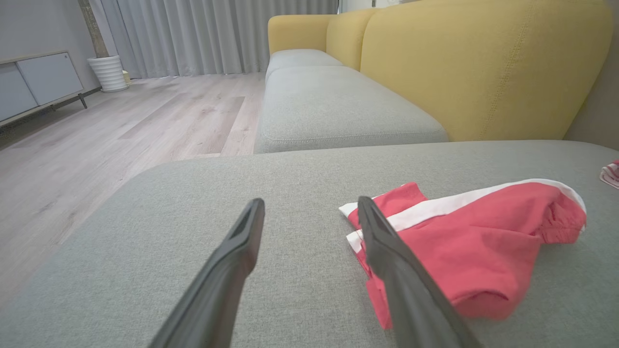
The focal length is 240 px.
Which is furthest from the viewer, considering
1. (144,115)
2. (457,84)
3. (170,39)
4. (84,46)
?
(170,39)

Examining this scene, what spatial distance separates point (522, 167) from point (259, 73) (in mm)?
3606

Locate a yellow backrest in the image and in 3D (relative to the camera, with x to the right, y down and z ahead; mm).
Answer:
[484,67], at (449, -299, 587)

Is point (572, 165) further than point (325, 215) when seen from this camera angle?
Yes

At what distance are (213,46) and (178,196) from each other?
367.4 cm

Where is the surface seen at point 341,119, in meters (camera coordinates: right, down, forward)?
(0.091, -0.184, 0.673)

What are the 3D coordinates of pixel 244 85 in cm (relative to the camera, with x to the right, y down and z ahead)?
(-74.9, -115.0, 274.0)

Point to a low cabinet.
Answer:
(39,81)

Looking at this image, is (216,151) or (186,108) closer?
(216,151)

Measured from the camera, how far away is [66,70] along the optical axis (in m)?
1.90

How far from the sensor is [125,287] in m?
0.23

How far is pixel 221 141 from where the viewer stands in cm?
144.6

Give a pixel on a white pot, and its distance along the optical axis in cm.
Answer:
(109,72), 259.9 cm

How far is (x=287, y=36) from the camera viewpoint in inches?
99.63

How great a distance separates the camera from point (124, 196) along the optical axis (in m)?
0.38

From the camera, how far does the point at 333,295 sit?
219mm

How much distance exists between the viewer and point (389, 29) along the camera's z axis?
1.09 metres

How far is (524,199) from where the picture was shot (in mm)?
209

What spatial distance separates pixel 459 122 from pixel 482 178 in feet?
1.36

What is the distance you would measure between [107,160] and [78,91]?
1.42 meters
